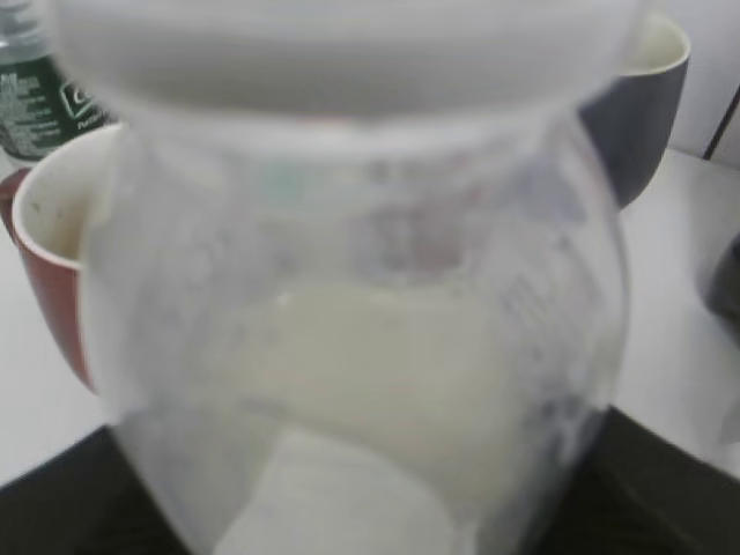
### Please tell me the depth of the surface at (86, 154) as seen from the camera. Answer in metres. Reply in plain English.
The camera is separated from the surface at (86, 154) by 0.194 m.

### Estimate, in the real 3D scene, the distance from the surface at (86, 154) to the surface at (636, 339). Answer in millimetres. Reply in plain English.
The distance of the surface at (86, 154) from the surface at (636, 339) is about 224 mm.

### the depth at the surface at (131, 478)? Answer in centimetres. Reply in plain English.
The surface at (131, 478) has a depth from the camera of 6.9 cm.

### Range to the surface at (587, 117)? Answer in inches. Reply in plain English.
The surface at (587, 117) sits 9.8 in from the camera.

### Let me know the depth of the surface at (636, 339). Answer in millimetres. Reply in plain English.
Relative to the camera, the surface at (636, 339) sits at a depth of 239 mm.

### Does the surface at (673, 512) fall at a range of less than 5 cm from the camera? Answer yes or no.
No.

